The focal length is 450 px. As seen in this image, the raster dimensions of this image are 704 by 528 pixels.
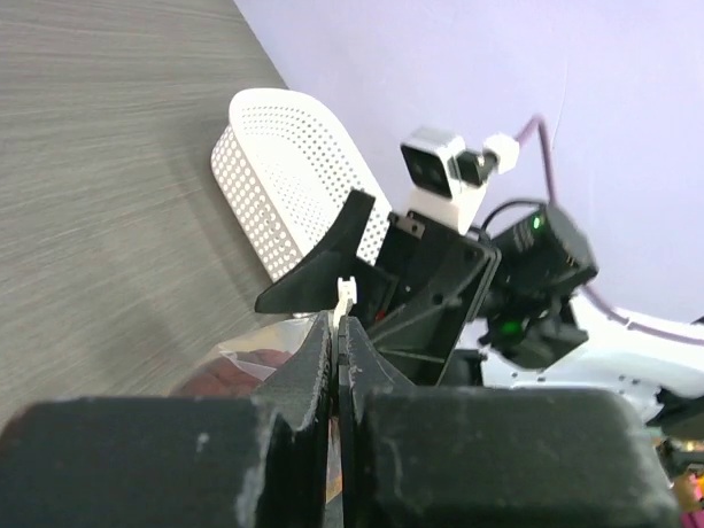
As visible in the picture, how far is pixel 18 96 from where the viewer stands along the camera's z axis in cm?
41.1

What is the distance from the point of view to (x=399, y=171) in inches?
31.92

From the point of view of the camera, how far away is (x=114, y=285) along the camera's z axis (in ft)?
1.32

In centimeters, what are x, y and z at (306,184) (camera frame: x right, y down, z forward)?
(-7.1, -12.2, 69.4)

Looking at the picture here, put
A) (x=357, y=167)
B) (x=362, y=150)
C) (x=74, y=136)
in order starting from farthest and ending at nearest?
(x=362, y=150) > (x=357, y=167) > (x=74, y=136)

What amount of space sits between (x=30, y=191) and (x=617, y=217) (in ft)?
2.45

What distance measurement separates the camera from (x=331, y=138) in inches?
27.15

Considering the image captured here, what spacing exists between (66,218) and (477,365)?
44.8cm

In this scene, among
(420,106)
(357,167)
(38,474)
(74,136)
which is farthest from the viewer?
(420,106)

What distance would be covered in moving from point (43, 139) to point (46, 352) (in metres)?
0.20

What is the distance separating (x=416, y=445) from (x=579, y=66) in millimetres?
753

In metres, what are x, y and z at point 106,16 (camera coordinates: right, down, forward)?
(-0.296, -0.298, 0.539)

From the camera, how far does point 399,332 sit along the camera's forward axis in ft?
0.86

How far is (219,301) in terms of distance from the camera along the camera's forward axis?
0.48 metres

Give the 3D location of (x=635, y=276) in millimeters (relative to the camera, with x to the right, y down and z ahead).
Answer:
(444, 19, 702)

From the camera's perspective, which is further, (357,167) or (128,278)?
(357,167)

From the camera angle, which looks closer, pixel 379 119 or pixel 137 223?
pixel 137 223

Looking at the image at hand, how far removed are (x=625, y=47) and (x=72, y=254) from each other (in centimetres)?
71.7

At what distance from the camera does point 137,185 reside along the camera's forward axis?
1.534ft

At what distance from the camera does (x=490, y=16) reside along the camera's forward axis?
672 mm

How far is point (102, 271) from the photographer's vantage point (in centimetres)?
40.0

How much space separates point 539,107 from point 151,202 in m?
0.57

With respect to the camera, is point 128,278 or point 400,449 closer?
point 400,449
